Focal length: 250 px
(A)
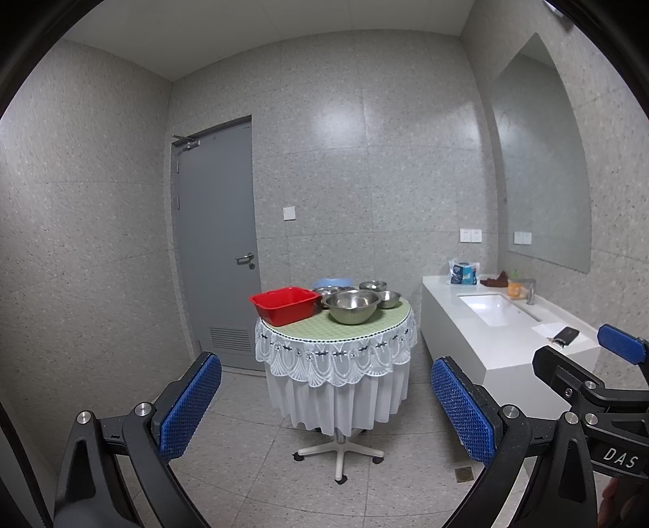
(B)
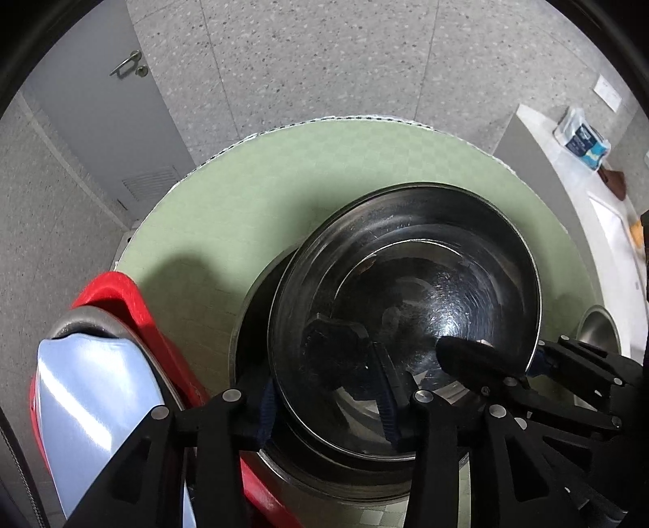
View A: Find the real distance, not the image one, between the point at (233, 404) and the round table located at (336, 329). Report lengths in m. approx. 1.31m
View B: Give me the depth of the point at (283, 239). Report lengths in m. approx. 0.22m
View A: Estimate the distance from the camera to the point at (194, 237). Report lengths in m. approx. 2.04m
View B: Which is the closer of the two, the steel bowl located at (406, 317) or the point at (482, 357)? the point at (482, 357)
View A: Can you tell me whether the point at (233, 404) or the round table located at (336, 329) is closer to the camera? the round table located at (336, 329)
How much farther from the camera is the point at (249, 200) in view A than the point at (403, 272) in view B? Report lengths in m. 1.70m
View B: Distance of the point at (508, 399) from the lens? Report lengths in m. approx. 0.08m
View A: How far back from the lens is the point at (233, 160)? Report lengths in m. approx. 1.79m
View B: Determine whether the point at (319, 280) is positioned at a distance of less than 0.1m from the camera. no
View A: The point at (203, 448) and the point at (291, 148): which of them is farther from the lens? the point at (291, 148)
